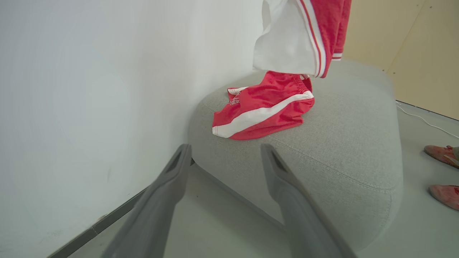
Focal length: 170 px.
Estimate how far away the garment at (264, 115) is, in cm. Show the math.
True span ≈ 12.9 cm
Endpoints: (254, 85), (270, 133)
Span in pixels = √((270 − 254)² + (133 − 85)²) = 51 px
Depth = focal length × true span ÷ span in pixels = 170 × 12.9 ÷ 51 = 43.0 cm
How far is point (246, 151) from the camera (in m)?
0.446
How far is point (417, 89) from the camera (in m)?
1.445
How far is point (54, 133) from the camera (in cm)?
32.3
